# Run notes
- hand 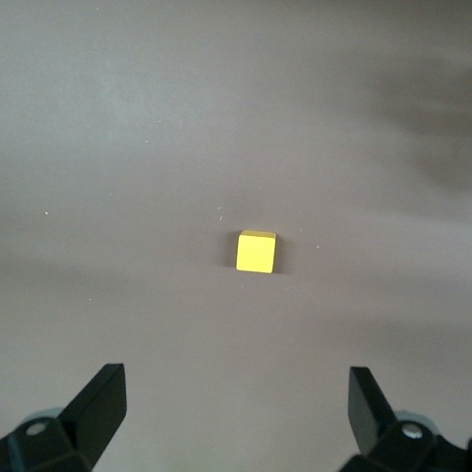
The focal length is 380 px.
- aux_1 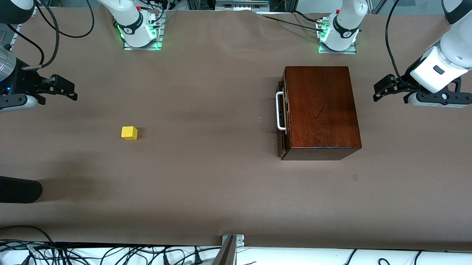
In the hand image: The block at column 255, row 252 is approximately fifty-three millimetres in width.
